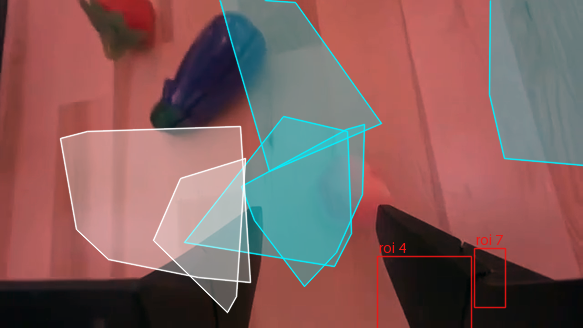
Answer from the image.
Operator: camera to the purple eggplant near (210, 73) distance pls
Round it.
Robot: 14 centimeters
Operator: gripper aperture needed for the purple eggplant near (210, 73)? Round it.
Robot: 3 centimeters
